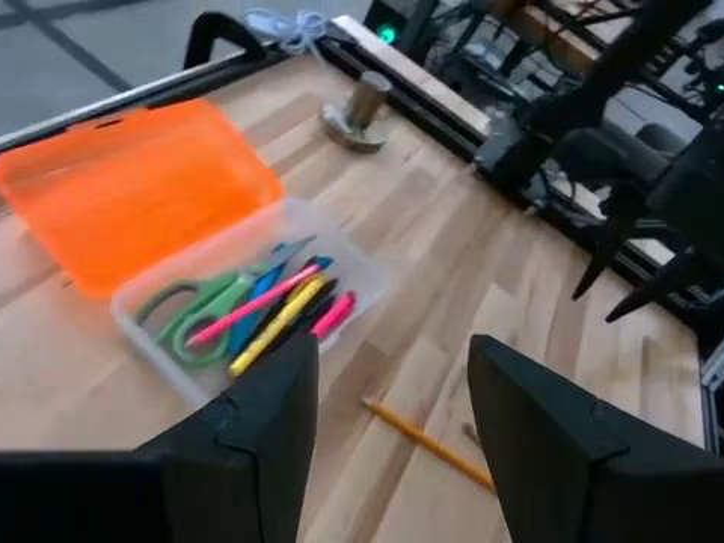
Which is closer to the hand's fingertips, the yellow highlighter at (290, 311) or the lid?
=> the yellow highlighter
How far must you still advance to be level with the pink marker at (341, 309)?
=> approx. 316 mm
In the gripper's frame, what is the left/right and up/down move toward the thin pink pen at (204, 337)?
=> left: 123 mm, down: 110 mm
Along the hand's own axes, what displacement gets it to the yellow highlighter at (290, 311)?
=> left: 67 mm, down: 115 mm, forward: 285 mm
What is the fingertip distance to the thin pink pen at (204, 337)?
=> approx. 281 mm
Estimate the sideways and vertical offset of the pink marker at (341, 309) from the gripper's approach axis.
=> left: 25 mm, down: 128 mm
